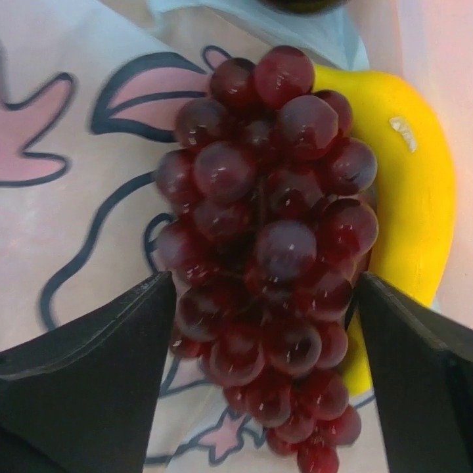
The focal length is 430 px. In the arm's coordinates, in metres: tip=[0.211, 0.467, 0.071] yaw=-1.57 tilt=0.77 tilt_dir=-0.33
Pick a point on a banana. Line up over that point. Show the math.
Banana: at (395, 122)
Spot straight below the gripper: (264, 283)
Gap right in the image ~ 0.059 m
Gap up in the image ~ 0.058 m
Image right, in the arm's axes = (cos(yaw), sin(yaw)) = (cos(-1.57), sin(-1.57)) = (0.001, -1.000)
Image up, in the arm's axes = (-sin(yaw), cos(yaw)) = (1.000, 0.001)
Move = gap right * image right + gap up * image up = 0.059 * (0.001, -1.000) + 0.058 * (1.000, 0.001) = (0.058, -0.059) m
Target = tip + move = (0.211, 0.467) + (0.058, -0.059) = (0.269, 0.408) m
Distance to move = sqrt(0.058**2 + (-0.059)**2) = 0.083 m
Lined up before the move (within 0.02 m)? 0.083 >= 0.02, so no
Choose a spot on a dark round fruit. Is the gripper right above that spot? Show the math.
Dark round fruit: at (203, 119)
Spot straight below the gripper: (264, 283)
Gap right in the image ~ -0.019 m
Gap up in the image ~ 0.056 m
Image right, in the arm's axes = (cos(yaw), sin(yaw)) = (cos(-1.57), sin(-1.57)) = (0.001, -1.000)
Image up, in the arm's axes = (-sin(yaw), cos(yaw)) = (1.000, 0.001)
Move = gap right * image right + gap up * image up = -0.019 * (0.001, -1.000) + 0.056 * (1.000, 0.001) = (0.056, 0.019) m
Target = tip + move = (0.211, 0.467) + (0.056, 0.019) = (0.267, 0.486) m
Distance to move = sqrt(0.056**2 + 0.019**2) = 0.059 m
Lined up (within 0.02 m)? 0.059 >= 0.02, so no
